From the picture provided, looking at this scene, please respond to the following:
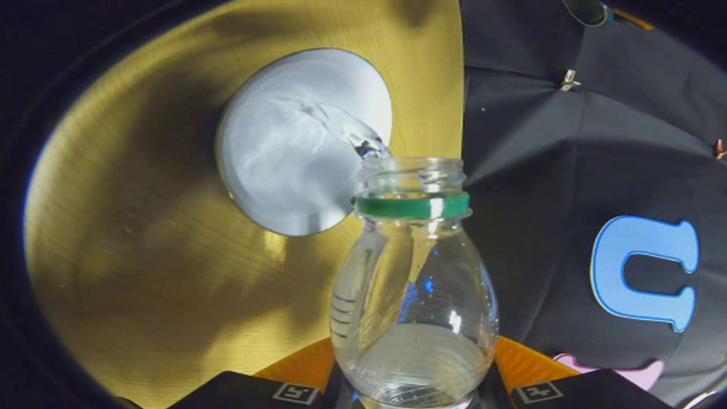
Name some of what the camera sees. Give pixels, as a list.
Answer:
- teacup (302, 140)
- wooden table (133, 280)

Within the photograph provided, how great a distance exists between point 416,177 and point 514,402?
8.9cm

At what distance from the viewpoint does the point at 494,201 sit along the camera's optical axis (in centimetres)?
55.8

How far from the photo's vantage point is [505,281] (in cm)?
50.9

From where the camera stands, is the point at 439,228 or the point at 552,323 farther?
the point at 552,323

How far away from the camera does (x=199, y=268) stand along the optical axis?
112 millimetres

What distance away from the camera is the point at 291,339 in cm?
17.7

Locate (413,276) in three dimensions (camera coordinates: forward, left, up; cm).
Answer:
(7.8, -1.5, -2.4)

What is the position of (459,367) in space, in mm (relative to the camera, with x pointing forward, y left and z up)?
(72, -31, -62)

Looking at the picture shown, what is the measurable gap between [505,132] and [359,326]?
0.56 metres

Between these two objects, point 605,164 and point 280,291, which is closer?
point 280,291

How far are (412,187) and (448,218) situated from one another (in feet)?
0.05

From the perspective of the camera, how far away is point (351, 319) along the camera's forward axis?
0.275ft

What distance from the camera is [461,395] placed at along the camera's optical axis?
73 mm

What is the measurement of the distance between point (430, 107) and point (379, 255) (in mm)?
278

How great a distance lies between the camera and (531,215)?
51.6 centimetres

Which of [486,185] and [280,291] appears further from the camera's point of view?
[486,185]

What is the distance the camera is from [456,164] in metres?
0.08
